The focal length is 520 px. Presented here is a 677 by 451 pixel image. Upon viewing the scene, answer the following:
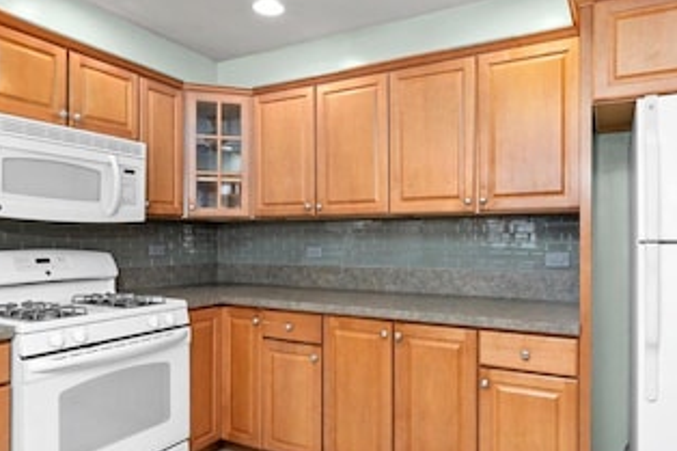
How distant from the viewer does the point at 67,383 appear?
2.01 meters

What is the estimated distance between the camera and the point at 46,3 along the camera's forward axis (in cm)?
263

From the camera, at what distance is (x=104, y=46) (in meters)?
2.92

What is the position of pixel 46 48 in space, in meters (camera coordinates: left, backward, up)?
(1.30, -2.41, 0.78)

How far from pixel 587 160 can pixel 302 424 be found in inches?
70.6

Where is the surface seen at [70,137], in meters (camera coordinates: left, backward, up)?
(1.20, -2.42, 0.39)

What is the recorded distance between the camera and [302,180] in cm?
300

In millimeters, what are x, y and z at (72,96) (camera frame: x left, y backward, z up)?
(1236, -2508, 598)

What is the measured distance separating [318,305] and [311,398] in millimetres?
475

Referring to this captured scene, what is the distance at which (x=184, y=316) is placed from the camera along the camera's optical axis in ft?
8.30

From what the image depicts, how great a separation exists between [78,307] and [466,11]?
7.93 feet

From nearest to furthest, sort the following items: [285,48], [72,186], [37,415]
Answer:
[37,415], [72,186], [285,48]

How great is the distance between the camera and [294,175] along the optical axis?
9.97 feet

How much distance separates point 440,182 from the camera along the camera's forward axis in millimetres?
2556

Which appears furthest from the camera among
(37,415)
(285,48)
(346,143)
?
(285,48)

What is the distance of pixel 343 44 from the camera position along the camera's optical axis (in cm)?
321

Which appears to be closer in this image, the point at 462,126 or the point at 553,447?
the point at 553,447

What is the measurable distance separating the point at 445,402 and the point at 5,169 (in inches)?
81.4

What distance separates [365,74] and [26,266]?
6.27ft

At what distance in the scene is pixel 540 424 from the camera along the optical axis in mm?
2000

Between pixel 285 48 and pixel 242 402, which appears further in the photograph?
pixel 285 48

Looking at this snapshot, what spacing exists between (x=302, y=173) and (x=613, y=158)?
1.60m
